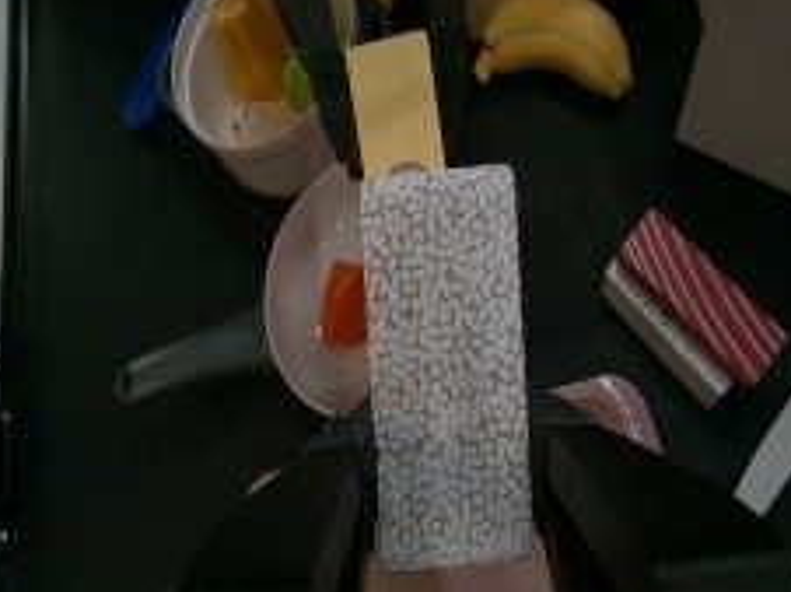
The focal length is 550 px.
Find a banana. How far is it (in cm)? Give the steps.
Pixel: (565, 33)
Endpoints: (485, 30), (624, 46)
Apparent span = √((624 − 485)² + (46 − 30)²) = 140 px
Real span ≈ 8.5 cm
Depth = focal length × real span ÷ apparent span = 550 × 8.5 ÷ 140 = 33.4 cm
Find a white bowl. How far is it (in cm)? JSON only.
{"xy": [281, 166], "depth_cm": 35.0}
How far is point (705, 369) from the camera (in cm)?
26.1
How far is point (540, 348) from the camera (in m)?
0.30
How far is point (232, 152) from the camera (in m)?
0.34
